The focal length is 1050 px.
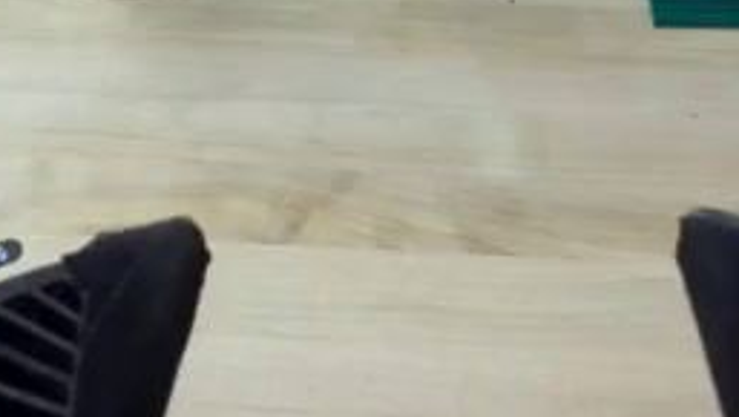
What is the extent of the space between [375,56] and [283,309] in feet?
0.54

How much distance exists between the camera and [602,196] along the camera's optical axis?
422 mm

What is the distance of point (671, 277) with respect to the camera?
387mm

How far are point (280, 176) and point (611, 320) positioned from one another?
15.0 cm

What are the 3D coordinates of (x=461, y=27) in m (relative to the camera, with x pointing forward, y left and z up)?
(0.519, -0.046, 0.091)

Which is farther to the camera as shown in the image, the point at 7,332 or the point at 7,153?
the point at 7,153

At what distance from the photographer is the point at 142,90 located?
19.36 inches

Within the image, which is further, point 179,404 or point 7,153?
point 7,153

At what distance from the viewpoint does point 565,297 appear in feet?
1.25

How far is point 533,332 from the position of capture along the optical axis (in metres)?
0.37

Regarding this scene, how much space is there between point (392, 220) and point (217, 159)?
0.278 feet

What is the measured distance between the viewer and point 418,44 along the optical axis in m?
0.51

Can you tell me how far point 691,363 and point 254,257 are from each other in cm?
16.5

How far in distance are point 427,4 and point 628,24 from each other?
4.02 inches

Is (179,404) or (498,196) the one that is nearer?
(179,404)

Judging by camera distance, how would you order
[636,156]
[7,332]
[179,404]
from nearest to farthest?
[7,332] < [179,404] < [636,156]

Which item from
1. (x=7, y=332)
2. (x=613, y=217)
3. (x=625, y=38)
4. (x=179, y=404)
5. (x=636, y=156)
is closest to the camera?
(x=7, y=332)

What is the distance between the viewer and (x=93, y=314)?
0.511ft

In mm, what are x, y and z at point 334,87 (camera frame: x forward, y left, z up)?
(484, 15, 56)

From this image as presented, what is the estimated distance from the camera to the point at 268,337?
37.6 cm

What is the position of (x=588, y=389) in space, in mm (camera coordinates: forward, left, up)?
(352, -74, -61)

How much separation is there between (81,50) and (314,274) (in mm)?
199

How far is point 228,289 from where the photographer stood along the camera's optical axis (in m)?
0.40
